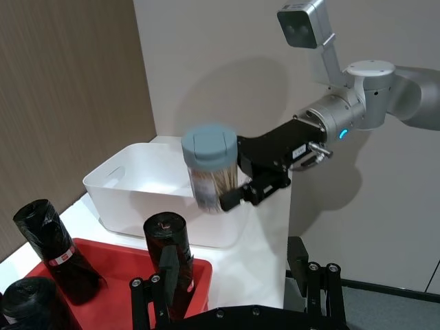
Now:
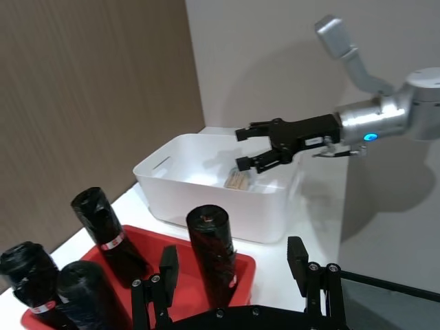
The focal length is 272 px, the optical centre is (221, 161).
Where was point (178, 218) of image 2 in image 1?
[132, 228]
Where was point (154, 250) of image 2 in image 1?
[107, 262]
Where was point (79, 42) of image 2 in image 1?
[19, 44]
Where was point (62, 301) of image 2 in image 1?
[9, 322]
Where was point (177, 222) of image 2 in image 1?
[131, 232]
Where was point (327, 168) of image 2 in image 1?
hidden
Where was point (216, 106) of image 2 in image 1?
[168, 115]
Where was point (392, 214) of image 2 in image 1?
[333, 215]
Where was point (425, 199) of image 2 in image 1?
[359, 199]
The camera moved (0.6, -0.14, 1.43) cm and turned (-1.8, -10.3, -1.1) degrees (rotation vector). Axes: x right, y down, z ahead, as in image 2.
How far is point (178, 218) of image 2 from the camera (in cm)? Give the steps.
Match in image 1: (132, 228)
Lens distortion: small
Corrected for the turn = (132, 228) rotated by (1.8, 10.3, 1.1) degrees = (183, 215)
Disparity in x = 183 - 178 = 5 px, too small to triangulate
Depth: about 52.0 cm
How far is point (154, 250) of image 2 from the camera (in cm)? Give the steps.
Match in image 1: (107, 262)
Lens distortion: small
Corrected for the turn = (107, 262) rotated by (1.8, 10.3, 1.1) degrees = (160, 245)
Disparity in x = 160 - 154 = 6 px, too small to triangulate
Depth: about 42.6 cm
